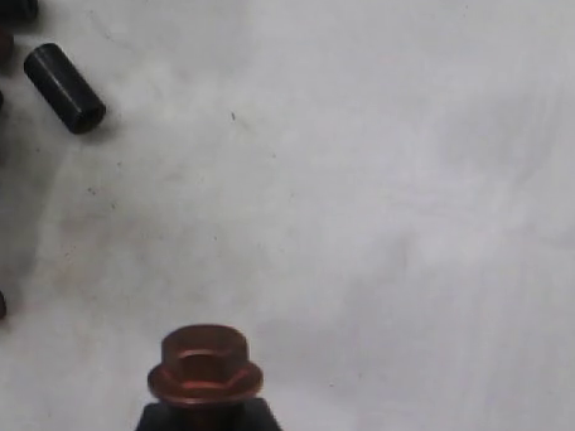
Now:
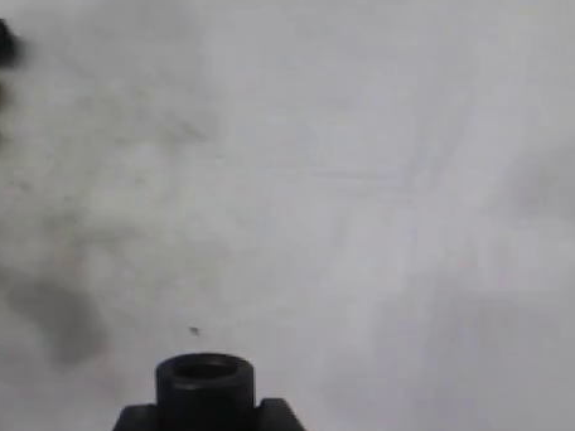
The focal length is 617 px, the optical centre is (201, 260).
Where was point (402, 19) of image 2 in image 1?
[571, 60]
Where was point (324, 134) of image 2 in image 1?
[477, 178]
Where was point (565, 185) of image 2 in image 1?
out of view
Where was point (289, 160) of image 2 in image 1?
[436, 203]
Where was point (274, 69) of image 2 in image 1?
[425, 103]
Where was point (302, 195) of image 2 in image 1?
[447, 243]
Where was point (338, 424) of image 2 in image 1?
out of view
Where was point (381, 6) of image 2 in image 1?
[548, 44]
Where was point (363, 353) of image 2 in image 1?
[505, 420]
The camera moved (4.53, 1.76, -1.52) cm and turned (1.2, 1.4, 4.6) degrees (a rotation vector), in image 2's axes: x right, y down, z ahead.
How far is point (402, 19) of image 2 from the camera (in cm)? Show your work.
In image 1: (571, 60)
Lens distortion: small
Without the rotation = (571, 60) rotated by (-1.2, -1.4, -4.6) degrees = (532, 49)
Shift in x = 532 - 402 = 130 px
Pixels from centre = 532 - 201 = 331 px
Depth = (focal length * move right - pixels from centre * move ahead) / shift = (617 * 4.53 - 331 * (-1.52)) / 130 = (2795.01 - (-503.12)) / 130 = 3298.13 / 130 = 25.4 cm
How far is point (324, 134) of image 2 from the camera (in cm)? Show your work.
In image 1: (477, 178)
Lens distortion: small
Without the rotation = (477, 178) rotated by (-1.2, -1.4, -4.6) degrees = (452, 171)
Shift in x = 452 - 324 = 128 px
Pixels from centre = 452 - 201 = 251 px
Depth = (focal length * move right - pixels from centre * move ahead) / shift = (617 * 4.53 - 251 * (-1.52)) / 128 = (2795.01 - (-381.52)) / 128 = 3176.53 / 128 = 24.8 cm
